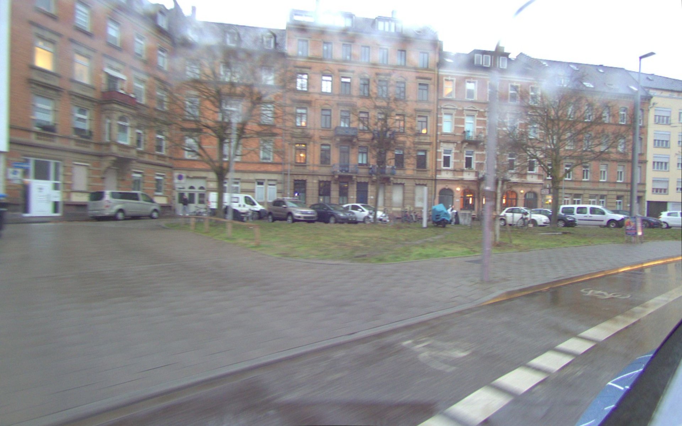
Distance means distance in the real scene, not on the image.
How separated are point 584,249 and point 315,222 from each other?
14498 mm

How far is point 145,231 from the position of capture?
1516cm

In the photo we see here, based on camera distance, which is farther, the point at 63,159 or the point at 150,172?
the point at 150,172

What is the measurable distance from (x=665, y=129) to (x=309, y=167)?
141ft

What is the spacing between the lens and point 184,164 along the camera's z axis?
3348 cm

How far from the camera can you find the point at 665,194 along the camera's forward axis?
1665 inches

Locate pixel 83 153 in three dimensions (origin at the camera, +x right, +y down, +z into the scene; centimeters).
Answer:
(-1805, -383, 2515)

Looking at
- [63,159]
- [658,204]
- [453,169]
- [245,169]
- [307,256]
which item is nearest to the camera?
[307,256]

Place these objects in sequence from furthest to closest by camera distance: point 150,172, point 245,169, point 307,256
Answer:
point 245,169 > point 150,172 > point 307,256

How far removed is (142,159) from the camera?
1179 inches

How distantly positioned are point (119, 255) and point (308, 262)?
15.6ft

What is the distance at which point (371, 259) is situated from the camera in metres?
9.01

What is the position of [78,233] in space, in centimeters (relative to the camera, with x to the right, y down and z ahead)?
(-1025, 92, 1402)

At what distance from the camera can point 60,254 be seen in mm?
8677

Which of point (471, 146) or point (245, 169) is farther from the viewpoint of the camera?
point (471, 146)

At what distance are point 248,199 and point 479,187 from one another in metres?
24.5

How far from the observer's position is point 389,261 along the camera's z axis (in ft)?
28.5

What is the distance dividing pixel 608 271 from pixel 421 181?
93.1 ft

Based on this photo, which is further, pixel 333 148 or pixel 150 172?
pixel 333 148

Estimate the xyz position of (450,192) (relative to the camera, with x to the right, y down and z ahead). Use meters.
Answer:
(12.69, -1.73, 39.33)

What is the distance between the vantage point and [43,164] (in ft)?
68.9

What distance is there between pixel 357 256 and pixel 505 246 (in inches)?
266

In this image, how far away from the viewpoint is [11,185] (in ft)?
69.2
